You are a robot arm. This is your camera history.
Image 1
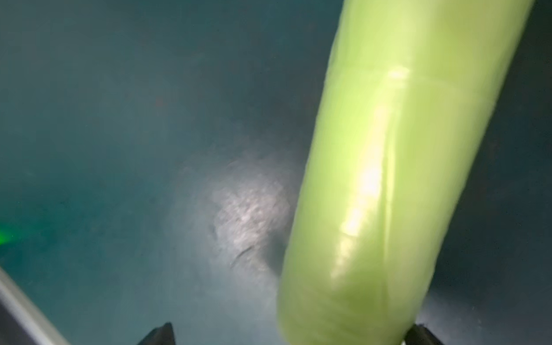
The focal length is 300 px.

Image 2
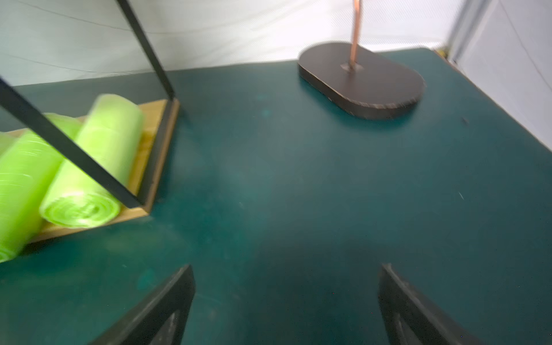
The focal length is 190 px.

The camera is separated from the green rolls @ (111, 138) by 20 centimeters.
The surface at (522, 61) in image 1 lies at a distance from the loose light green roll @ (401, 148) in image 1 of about 7 centimeters.
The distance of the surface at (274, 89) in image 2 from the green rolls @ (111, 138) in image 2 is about 23 centimeters.
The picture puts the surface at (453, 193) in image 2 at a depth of 18 centimeters.
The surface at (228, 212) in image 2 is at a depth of 19 centimeters.
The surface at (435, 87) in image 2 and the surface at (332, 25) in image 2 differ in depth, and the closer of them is the surface at (435, 87) in image 2.
